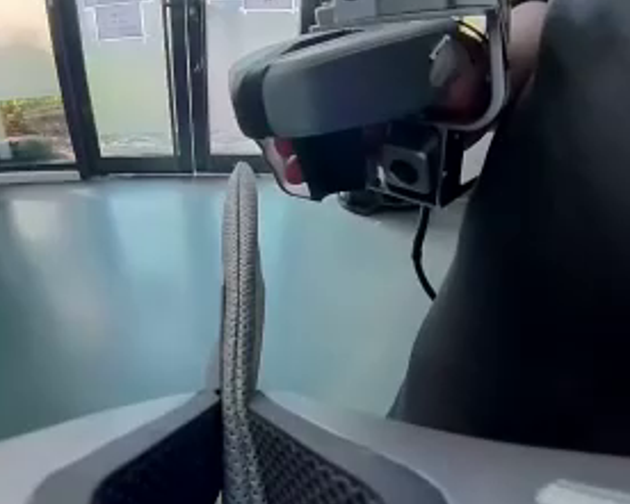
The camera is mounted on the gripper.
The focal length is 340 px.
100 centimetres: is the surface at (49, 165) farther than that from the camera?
yes
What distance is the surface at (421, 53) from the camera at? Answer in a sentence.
I'd say 13 centimetres.
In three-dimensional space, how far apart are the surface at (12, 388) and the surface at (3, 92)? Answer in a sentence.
I'd say 206 centimetres.
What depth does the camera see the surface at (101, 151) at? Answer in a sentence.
The surface at (101, 151) sits about 205 centimetres away.
